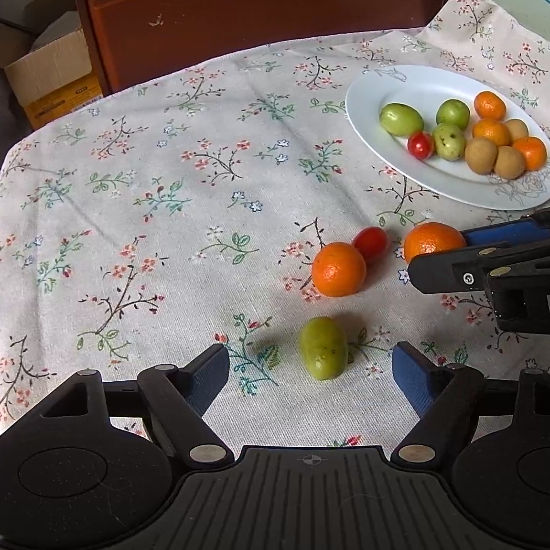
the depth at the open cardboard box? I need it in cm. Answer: I'd estimate 33.4cm.
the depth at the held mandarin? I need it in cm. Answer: I'd estimate 16.7cm.
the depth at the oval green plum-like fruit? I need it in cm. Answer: I'd estimate 16.3cm.
